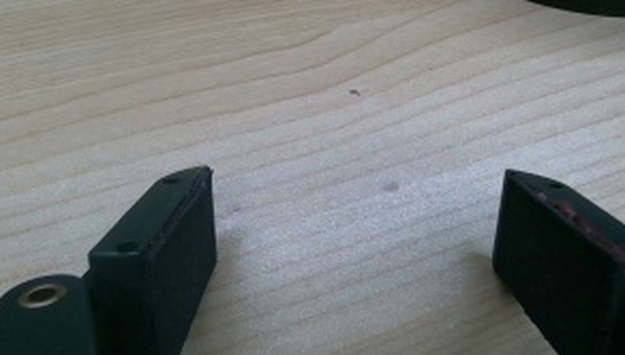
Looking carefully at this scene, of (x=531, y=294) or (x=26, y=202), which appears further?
(x=26, y=202)

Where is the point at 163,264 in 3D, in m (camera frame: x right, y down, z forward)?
(-0.022, 0.013, 0.069)

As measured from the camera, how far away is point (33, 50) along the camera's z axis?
13.7cm

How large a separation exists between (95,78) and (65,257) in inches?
2.11

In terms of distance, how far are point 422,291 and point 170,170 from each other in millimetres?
68

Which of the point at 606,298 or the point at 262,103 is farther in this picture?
the point at 262,103

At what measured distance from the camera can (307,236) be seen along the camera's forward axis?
0.109m

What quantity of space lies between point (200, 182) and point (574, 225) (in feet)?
0.208

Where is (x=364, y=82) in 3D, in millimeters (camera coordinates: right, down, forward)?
(15, -27, 132)

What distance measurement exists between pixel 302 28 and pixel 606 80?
9.0cm

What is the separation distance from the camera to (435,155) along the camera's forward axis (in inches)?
4.73

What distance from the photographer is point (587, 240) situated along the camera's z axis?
2.67 inches

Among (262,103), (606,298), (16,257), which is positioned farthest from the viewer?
(262,103)

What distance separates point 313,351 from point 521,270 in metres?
0.044

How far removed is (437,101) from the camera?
0.129 metres

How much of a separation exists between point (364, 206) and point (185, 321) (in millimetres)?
52

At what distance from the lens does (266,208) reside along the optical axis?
112 mm

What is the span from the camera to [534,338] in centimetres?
9.8

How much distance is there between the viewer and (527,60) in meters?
0.137

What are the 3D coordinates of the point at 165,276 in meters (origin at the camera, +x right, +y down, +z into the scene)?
(-0.022, 0.015, 0.069)

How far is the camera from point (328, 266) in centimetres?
10.5

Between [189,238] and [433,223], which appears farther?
[433,223]

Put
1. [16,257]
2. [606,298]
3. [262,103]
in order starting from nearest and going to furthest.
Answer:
[606,298] → [16,257] → [262,103]
